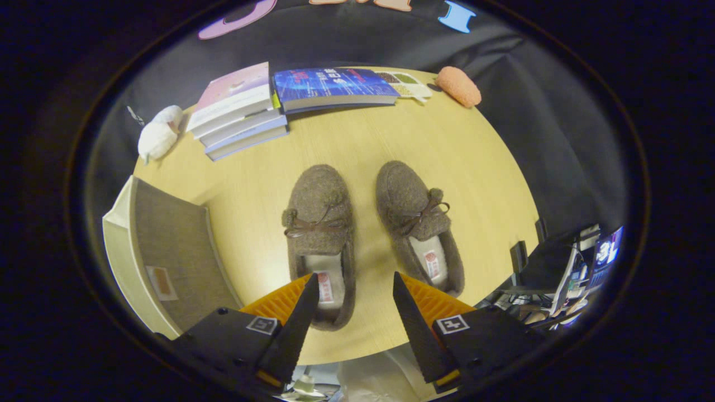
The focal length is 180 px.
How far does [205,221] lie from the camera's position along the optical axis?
217 millimetres

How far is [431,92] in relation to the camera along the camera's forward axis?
0.415 meters

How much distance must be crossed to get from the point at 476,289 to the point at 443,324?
0.289m

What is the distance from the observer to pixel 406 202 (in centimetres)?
21.8

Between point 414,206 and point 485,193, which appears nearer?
point 414,206

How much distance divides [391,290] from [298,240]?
0.527 ft

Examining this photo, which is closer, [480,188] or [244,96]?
[244,96]

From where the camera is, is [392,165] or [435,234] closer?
[435,234]

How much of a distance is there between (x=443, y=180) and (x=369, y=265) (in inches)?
8.60

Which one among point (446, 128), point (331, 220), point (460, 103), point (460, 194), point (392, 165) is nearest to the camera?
point (331, 220)

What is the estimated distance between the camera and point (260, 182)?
261 millimetres

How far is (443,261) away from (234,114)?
0.404m

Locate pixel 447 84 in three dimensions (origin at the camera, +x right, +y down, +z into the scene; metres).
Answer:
(0.268, -0.448, 0.400)

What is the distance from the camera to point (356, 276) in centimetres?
24.0

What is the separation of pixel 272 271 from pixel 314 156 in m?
0.218

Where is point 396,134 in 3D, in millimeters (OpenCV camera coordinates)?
(68, -168, 334)

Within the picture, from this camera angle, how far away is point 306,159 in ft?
0.939

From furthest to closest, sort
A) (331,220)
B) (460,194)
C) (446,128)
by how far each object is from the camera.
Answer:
(446,128) > (460,194) > (331,220)

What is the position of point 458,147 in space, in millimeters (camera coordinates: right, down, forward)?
(217, -159, 353)

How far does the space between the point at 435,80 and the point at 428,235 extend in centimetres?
63.8

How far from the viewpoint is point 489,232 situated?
0.300 m

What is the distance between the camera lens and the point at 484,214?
1.015 feet

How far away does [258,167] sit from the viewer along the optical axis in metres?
0.270
